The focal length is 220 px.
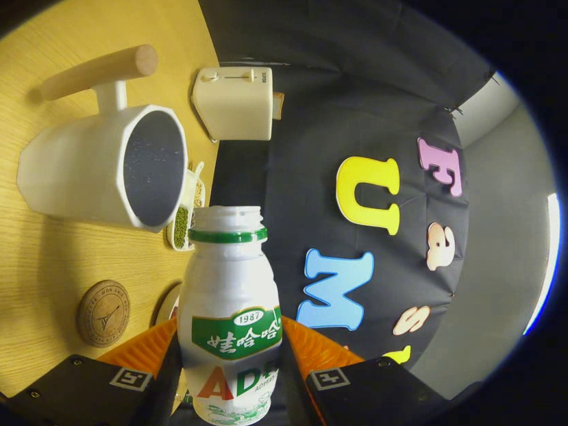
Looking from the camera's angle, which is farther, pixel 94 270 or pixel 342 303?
pixel 342 303

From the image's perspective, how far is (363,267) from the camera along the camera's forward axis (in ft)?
2.391

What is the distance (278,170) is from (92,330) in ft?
2.192

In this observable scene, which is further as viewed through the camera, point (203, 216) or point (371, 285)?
point (371, 285)

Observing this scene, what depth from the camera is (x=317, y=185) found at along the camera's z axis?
0.721 metres

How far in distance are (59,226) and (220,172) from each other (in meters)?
0.603

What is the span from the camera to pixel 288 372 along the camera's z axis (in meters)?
0.086

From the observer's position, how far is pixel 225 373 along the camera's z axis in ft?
0.261

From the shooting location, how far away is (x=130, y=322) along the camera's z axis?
0.669ft

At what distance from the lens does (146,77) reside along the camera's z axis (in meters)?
0.194

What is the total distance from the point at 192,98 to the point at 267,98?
0.470 ft

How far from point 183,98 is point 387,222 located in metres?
0.739

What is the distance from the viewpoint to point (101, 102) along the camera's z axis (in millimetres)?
63

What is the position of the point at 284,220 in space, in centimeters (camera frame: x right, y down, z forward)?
(0.1, 2.8, 70.2)

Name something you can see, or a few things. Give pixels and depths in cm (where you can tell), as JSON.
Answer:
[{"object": "uncapped white bottle", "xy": [229, 297], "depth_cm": 8.6}, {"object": "white cup", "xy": [101, 167]}, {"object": "round coaster", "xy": [103, 313], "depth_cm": 14.3}]

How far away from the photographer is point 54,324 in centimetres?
8.0

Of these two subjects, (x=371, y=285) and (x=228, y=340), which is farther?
(x=371, y=285)

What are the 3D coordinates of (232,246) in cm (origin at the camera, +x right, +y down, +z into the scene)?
(-2.1, 1.6, 9.0)
